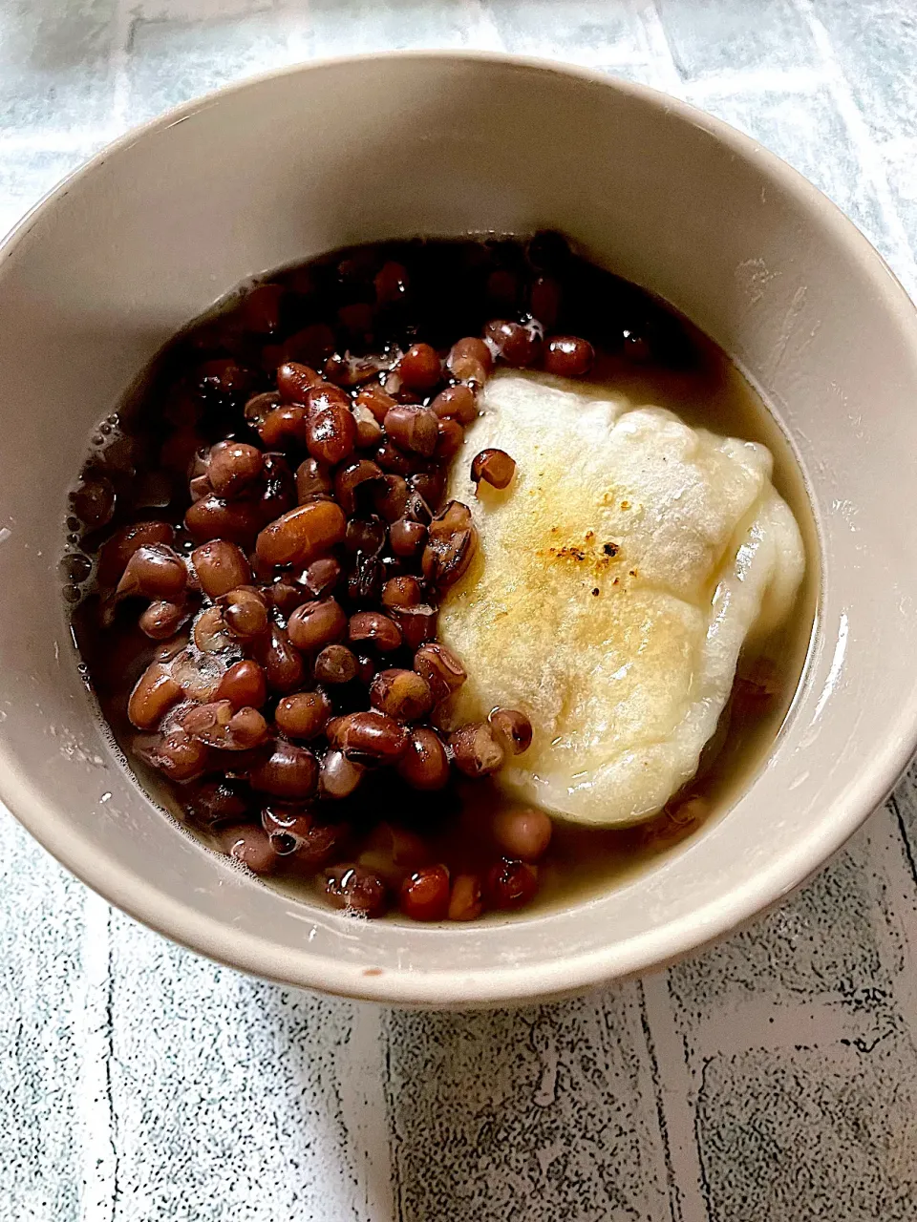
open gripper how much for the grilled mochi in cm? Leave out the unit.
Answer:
5.6
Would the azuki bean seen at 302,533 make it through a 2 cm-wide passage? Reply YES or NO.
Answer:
YES
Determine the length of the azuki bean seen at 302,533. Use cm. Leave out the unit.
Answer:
1.2
